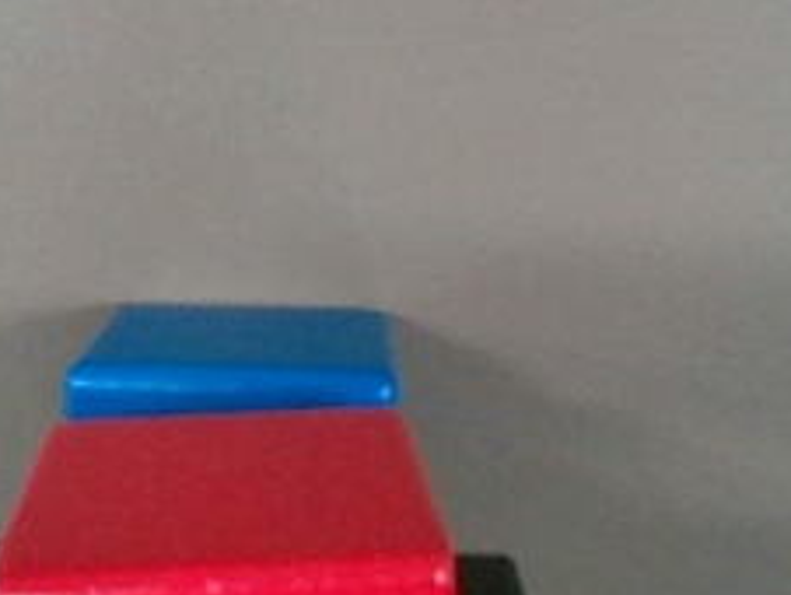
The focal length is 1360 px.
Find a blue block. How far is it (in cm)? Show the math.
Location: (166, 358)
Opposite edges: (80, 363), (391, 349)
Apparent size = sqrt((391 - 80)^2 + (363 - 349)^2) = 311 px
Actual size: about 4.9 cm
Depth = focal length * actual size / apparent size = 1360 * 4.9 / 311 = 21.4 cm
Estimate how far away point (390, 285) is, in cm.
24.5
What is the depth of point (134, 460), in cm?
16.8
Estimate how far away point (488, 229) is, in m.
0.244
